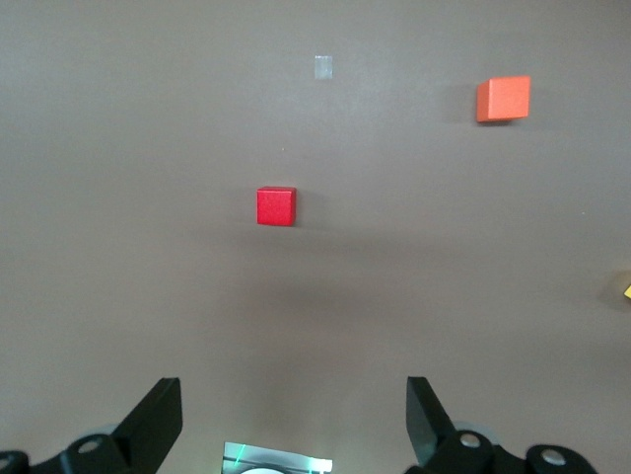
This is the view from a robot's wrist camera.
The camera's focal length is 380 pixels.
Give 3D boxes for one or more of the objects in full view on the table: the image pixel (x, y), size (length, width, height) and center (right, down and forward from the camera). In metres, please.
1. orange cube: [498, 98], [0.056, 0.052, 0.047], [0.243, -0.180, 0.501] m

